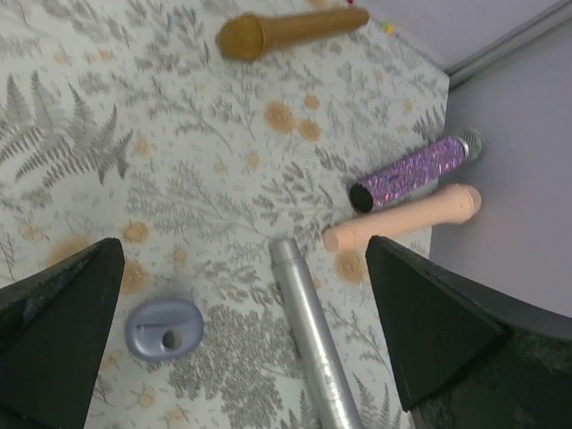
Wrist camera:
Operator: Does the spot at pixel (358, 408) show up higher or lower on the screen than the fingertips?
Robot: lower
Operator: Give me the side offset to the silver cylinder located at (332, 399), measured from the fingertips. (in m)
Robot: right: 0.076 metres
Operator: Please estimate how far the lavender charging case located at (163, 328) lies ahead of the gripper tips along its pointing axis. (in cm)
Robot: approximately 5.5 centimetres
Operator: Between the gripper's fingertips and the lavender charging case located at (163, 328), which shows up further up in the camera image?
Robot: the gripper's fingertips
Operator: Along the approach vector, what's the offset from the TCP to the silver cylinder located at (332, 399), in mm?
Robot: approximately 23 millimetres
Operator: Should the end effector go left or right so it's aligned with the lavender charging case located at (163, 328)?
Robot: left
